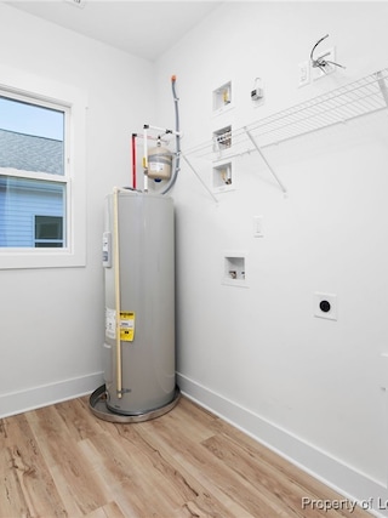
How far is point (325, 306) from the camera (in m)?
1.509
